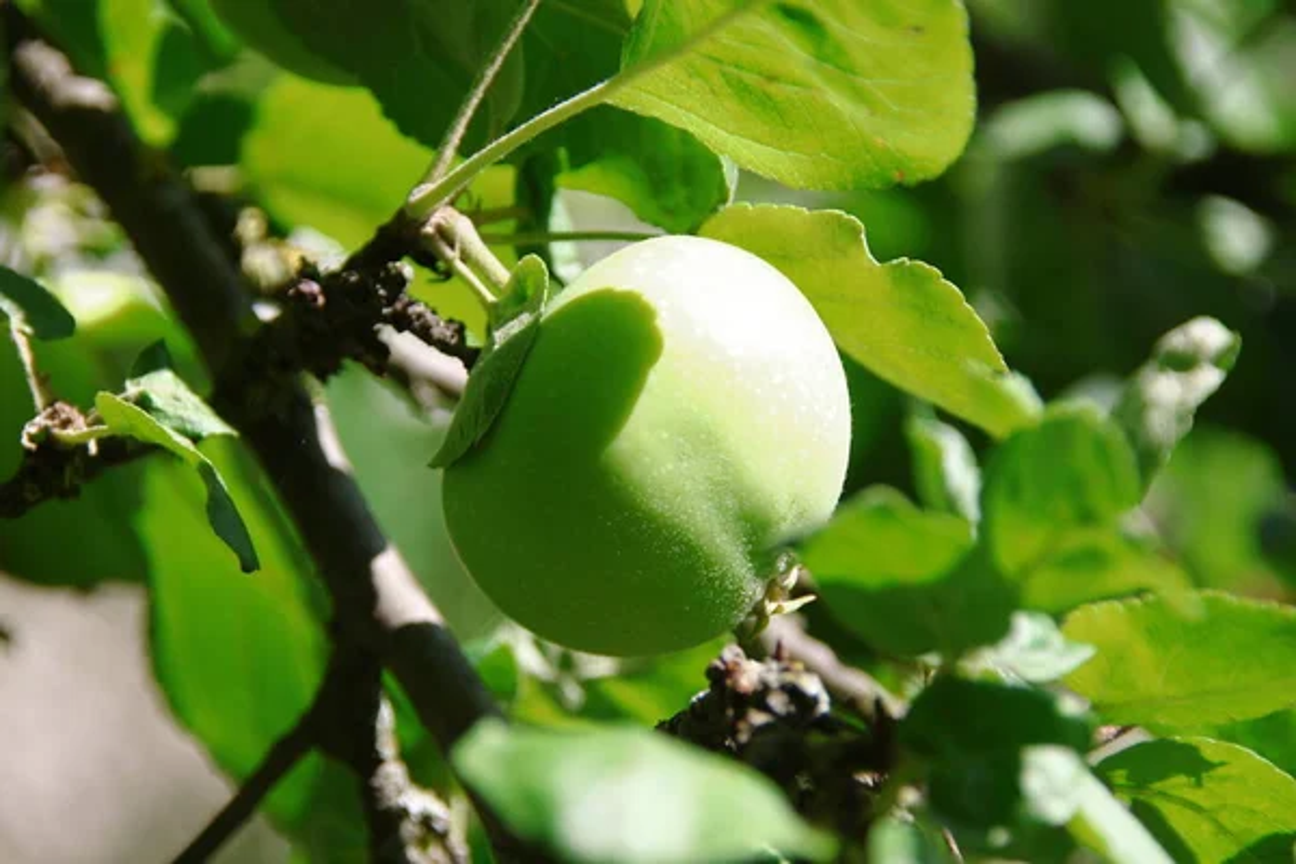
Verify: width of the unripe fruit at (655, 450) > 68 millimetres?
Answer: no
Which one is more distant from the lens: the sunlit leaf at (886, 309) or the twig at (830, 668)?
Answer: the twig
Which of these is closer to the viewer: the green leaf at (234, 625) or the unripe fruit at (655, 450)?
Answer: the unripe fruit
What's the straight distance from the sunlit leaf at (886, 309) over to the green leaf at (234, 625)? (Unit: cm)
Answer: 15.1 centimetres
